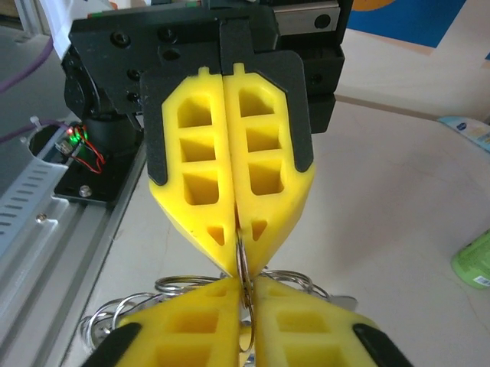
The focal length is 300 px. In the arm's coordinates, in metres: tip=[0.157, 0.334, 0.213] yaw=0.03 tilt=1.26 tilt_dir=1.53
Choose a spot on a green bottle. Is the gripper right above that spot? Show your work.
Green bottle: at (475, 263)
Spot straight below the gripper: below the picture
Gap right in the picture ≈ 0.307 m
Gap up in the picture ≈ 0.139 m
Picture right, in the arm's axes = (cos(yaw), sin(yaw)) = (cos(0.03), sin(0.03)) = (1.000, 0.030)
Picture up, in the arm's axes = (-sin(yaw), cos(yaw)) = (-0.030, 1.000)
Move = gap right · picture right + gap up · picture up = 0.307 · (1.000, 0.030) + 0.139 · (-0.030, 1.000) = (0.303, 0.148) m
Goal = tip + move = (0.157, 0.334) + (0.303, 0.148) = (0.460, 0.482) m
Length of the move = √(0.303² + 0.148²) = 0.337 m
Lined up (within 0.02 m)? 0.337 ≥ 0.02, so no
